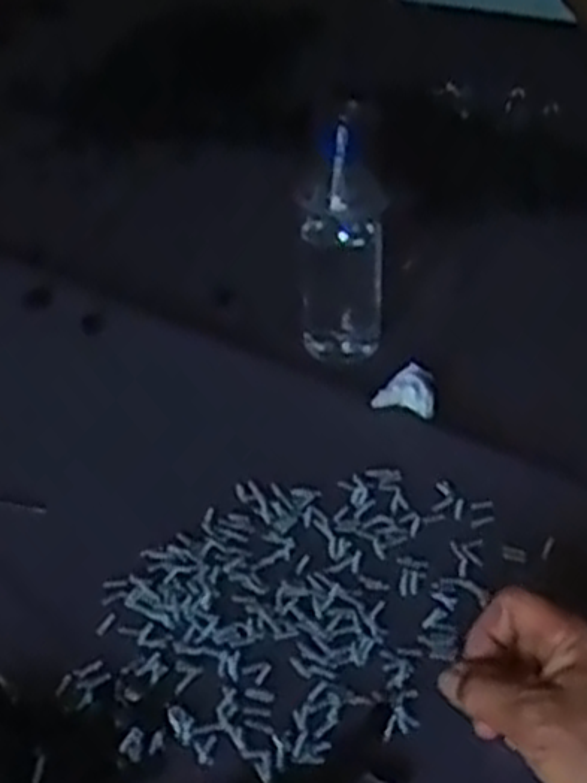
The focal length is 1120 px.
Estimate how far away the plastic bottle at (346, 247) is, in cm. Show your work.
Edges: (348, 101), (348, 362)
True size ≈ 18.7 cm
Size in the image = 362 - 101 = 261 px
Distance = focal length * true size / size in the image = 1120 * 18.7 / 261 = 80.2 cm
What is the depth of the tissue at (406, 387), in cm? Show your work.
Edges: (370, 401), (435, 401)
True size ≈ 4.3 cm
Size in the image = 435 - 370 = 65 px
Distance = focal length * true size / size in the image = 1120 * 4.3 / 65 = 74.1 cm
